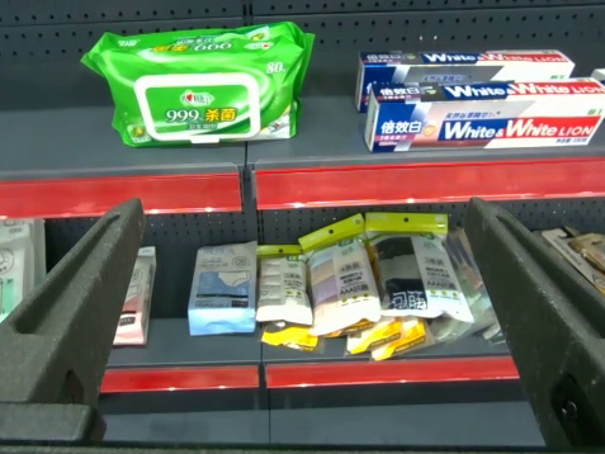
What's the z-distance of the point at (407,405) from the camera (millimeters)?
1018
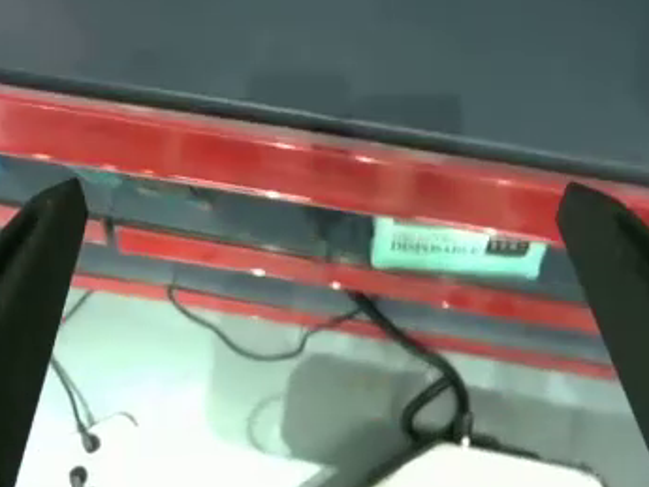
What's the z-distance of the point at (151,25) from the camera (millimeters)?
262
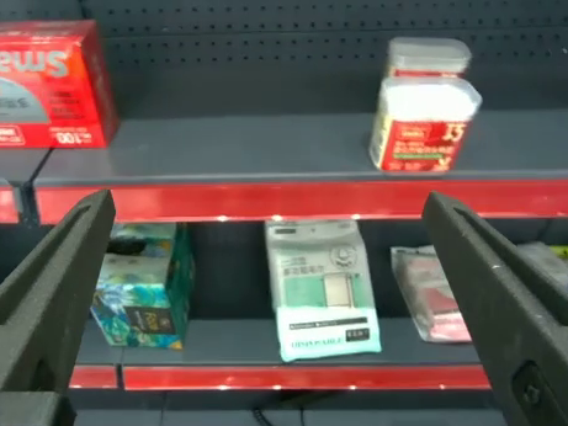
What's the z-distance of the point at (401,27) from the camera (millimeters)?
616
